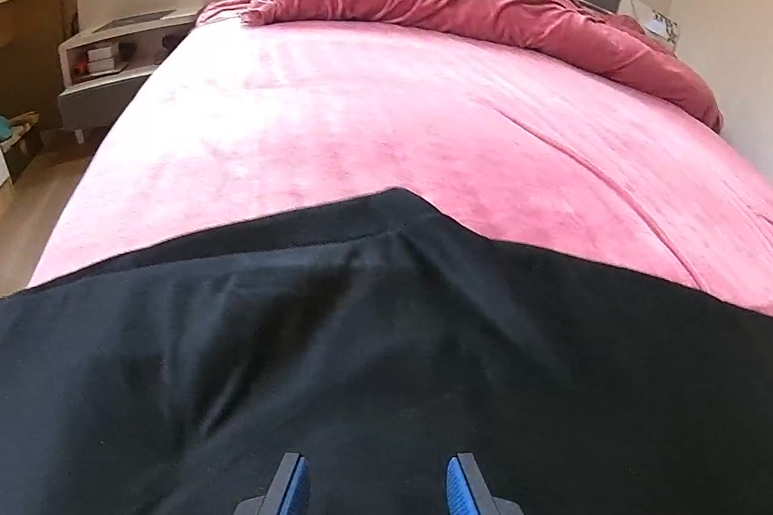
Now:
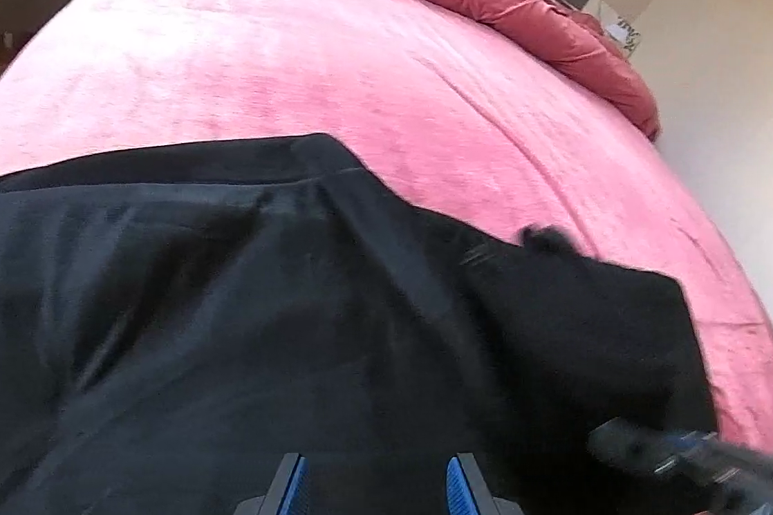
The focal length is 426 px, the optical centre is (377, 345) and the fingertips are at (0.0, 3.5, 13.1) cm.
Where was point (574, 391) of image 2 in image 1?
[660, 397]
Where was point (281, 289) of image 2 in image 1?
[378, 333]
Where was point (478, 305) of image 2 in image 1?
[564, 324]
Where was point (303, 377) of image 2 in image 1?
[405, 409]
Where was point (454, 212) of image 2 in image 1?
[533, 240]
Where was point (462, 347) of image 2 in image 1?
[554, 365]
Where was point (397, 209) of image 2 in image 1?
[477, 246]
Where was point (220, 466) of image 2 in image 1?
[331, 494]
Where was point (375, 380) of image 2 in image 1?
[473, 406]
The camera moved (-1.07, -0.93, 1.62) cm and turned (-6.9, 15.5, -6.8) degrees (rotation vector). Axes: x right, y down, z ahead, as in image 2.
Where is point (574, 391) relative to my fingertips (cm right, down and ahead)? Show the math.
In image 1: (660, 397)
Lens distortion: too large to triangulate
Depth: about 21.2 cm
Right of the camera: about 10.6 cm
Down from the camera: about 2.5 cm
Offset = (right, down, depth) - fingertips = (10.6, 2.5, 21.2) - (0.0, 3.5, 13.1) = (10.6, -1.0, 8.1) cm
If I closed now, would that point be between the fingertips? no
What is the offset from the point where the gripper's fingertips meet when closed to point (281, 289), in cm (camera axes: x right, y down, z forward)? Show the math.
In image 1: (378, 333)
Lens distortion: too large to triangulate
Depth: about 19.4 cm
Right of the camera = (x - centre x) * depth / focal length = (281 - 377) * 19.4 / 426 = -4.4 cm
Down from the camera = (y - centre y) * depth / focal length = (289 - 345) * 19.4 / 426 = -2.6 cm
Offset = (right, down, depth) - fingertips = (-4.4, -2.6, 19.4) - (0.0, 3.5, 13.1) = (-4.4, -6.1, 6.3) cm
If I closed now, would that point be between the fingertips? no
